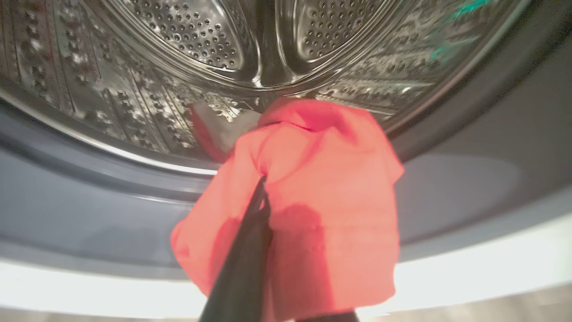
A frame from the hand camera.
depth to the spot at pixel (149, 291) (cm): 20
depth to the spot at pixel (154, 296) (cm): 20
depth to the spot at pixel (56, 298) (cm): 17
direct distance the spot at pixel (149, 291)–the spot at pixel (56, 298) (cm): 8
